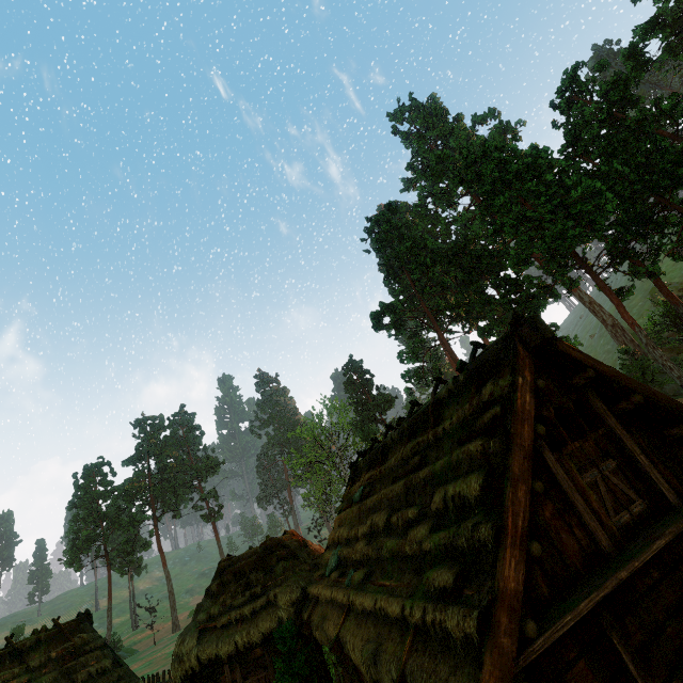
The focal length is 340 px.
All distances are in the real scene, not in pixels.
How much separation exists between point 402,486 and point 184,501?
233ft

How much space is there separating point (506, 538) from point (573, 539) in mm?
1757

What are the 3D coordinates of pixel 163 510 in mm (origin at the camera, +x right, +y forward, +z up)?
(-32780, 63000, -31205)

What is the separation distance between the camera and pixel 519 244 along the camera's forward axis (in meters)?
32.2

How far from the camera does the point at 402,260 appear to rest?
135 ft

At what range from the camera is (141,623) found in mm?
65688

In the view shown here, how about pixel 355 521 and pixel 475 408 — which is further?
pixel 355 521

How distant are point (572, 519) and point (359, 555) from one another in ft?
20.3

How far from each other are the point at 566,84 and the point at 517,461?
140 feet

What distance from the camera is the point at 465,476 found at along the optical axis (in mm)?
6188

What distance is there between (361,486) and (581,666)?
31.2ft

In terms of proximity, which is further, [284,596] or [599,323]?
[599,323]

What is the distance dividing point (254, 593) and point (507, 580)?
1460 centimetres

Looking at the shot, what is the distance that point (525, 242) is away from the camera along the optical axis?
1204 inches

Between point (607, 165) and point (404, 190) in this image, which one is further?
point (404, 190)

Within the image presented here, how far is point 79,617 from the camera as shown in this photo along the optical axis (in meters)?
18.3

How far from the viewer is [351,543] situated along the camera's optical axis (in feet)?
38.0

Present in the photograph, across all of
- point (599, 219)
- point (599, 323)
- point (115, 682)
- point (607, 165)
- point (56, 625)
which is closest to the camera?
point (115, 682)

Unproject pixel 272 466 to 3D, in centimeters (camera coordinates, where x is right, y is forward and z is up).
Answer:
(-1604, 7956, -2921)

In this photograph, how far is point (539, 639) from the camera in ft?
13.7

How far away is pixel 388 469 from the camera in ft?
35.4

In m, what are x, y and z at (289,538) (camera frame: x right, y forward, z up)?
(-2.77, 18.28, -10.54)

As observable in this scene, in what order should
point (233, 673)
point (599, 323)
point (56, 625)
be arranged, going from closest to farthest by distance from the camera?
point (233, 673)
point (56, 625)
point (599, 323)
